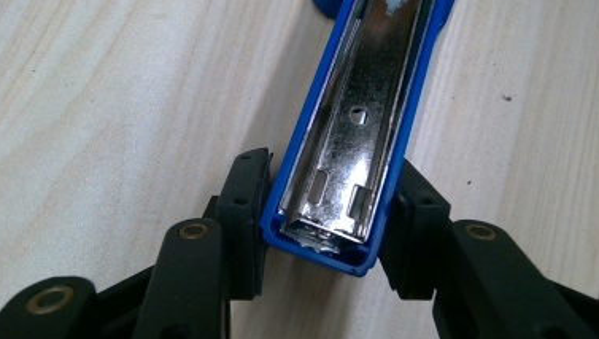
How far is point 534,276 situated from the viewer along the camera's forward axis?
5.9cm

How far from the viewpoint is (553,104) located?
13.2 centimetres

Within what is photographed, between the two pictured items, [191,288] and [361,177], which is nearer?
[191,288]

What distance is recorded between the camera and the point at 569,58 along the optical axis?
0.447 feet

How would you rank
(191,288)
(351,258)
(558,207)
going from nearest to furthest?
(191,288) → (351,258) → (558,207)

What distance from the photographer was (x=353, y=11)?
0.286 ft

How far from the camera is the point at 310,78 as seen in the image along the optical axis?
0.12 m

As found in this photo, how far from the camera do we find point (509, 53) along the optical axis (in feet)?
0.44

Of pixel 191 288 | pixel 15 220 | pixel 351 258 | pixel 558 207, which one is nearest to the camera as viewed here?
pixel 191 288

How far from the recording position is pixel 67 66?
112 mm

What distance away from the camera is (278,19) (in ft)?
0.41

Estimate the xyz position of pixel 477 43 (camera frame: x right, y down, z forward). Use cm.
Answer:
(6.7, -4.8, 13.2)

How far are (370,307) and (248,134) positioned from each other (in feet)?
0.23

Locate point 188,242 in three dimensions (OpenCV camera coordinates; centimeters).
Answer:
(-2.2, 1.4, 6.7)

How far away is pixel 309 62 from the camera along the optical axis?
0.400 feet

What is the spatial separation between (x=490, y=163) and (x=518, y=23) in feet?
0.19

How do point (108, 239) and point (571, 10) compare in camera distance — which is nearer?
point (108, 239)

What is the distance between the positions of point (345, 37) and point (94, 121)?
82mm

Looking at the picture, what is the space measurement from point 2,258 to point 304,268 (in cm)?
9.0

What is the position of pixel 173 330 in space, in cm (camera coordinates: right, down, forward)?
(-1.8, 2.4, 5.0)

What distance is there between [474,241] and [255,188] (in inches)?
1.89

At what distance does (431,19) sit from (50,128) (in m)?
0.12

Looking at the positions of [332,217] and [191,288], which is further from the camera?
[332,217]
